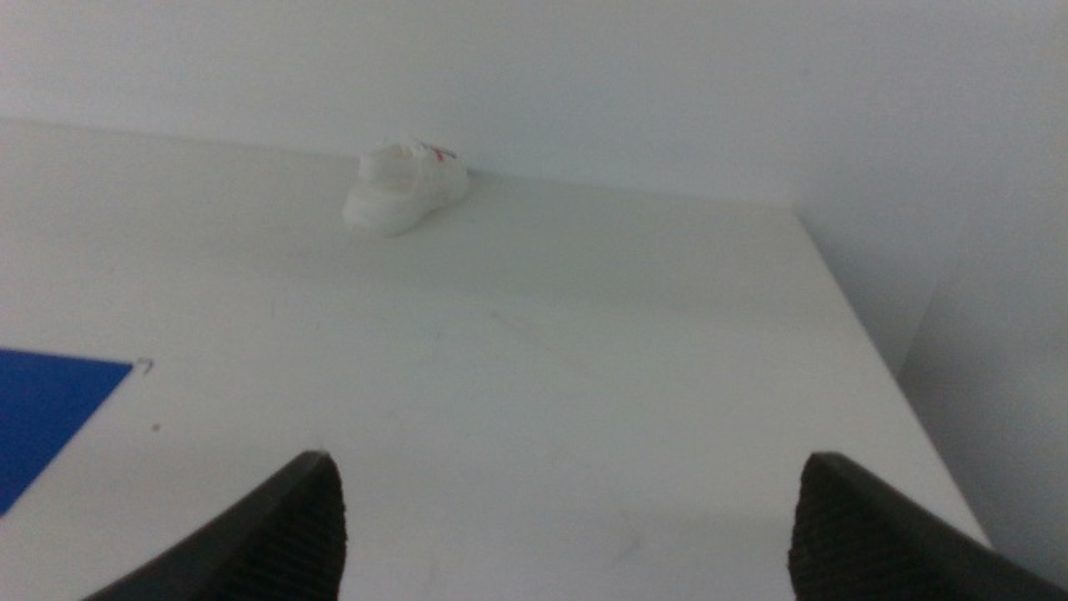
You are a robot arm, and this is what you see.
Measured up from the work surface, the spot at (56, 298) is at 0 mm.
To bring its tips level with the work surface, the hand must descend 143 mm.
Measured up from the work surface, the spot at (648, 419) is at 0 mm.
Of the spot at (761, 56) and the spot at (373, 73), the spot at (373, 73) is lower.
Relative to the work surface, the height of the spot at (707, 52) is 118 mm.
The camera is 229 mm above the work surface.
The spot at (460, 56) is 100 mm above the work surface.
